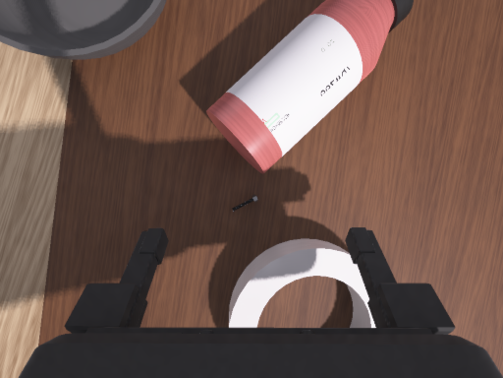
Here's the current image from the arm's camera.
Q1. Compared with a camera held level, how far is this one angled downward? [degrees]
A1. 85 degrees

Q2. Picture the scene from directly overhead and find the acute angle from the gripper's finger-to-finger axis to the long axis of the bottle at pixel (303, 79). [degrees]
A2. 43 degrees

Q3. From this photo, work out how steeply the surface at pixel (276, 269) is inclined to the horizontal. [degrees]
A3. 0 degrees

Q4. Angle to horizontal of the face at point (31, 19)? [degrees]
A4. 46 degrees

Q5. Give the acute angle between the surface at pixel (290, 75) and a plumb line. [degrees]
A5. 81 degrees

